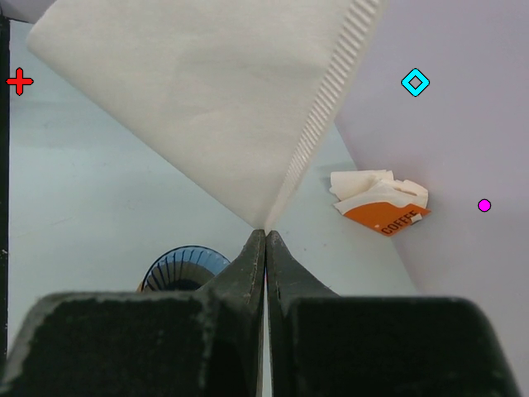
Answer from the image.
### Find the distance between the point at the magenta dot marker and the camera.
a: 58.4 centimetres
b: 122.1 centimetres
a

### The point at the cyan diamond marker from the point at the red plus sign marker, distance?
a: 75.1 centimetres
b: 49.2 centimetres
a

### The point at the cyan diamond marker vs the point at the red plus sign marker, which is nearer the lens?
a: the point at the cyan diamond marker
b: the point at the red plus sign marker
b

